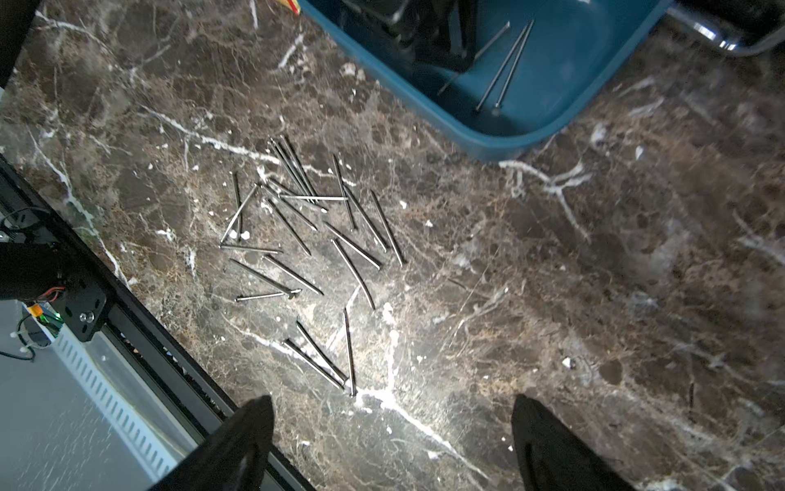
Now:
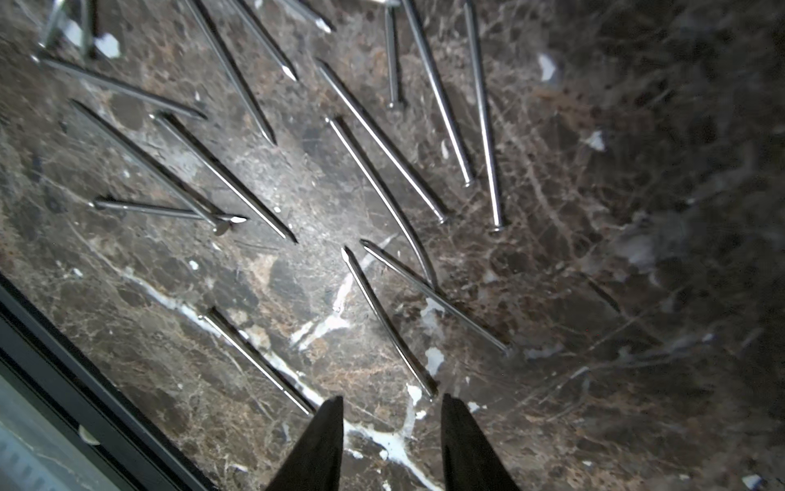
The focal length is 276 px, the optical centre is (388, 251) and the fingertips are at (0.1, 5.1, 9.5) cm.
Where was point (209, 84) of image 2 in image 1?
[284, 239]
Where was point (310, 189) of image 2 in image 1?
[326, 270]
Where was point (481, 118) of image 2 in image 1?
[385, 225]
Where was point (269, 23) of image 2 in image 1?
[305, 213]
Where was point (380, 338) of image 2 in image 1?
[367, 332]
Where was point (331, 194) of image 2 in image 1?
[335, 269]
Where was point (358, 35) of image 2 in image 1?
[337, 210]
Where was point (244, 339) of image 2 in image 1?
[303, 352]
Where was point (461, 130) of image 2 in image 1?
[379, 232]
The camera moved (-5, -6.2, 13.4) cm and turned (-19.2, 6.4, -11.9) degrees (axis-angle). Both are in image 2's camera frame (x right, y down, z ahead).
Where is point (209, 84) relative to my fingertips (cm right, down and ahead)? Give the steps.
Match in image 1: (284, 239)
Lens distortion: small
Corrected for the turn = (284, 239) rotated by (19.2, -6.4, 11.9) degrees = (251, 110)
Parallax in x = 251 − 209 = 42 px
Pixels from centre = 251 − 388 = -137 px
Depth = (focal length × move right − pixels from centre × move ahead) ÷ parallax = (276 × (-5) − (-137) × 13.4) ÷ 42 = (-1380 − (-1835.8)) ÷ 42 = 455.8 ÷ 42 = 10.9 cm
Right of the camera ≈ -7.1 cm
Down from the camera ≈ -6.1 cm
From the fingertips = (right, down, depth) − fingertips = (-7.1, -6.1, 10.9) − (0.1, 5.1, 9.5) = (-7.2, -11.2, 1.4) cm
Between the fingers? no
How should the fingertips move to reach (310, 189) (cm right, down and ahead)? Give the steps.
Match in image 1: (326, 270)
Lens distortion: small, but non-square pixels can throw off triangulation
Depth ≈ 11.4 cm
Right of the camera ≈ -3.3 cm
Down from the camera ≈ -2.4 cm
From the fingertips = (right, down, depth) − fingertips = (-3.3, -2.4, 11.4) − (0.1, 5.1, 9.5) = (-3.4, -7.5, 1.9) cm
Between the fingers? no
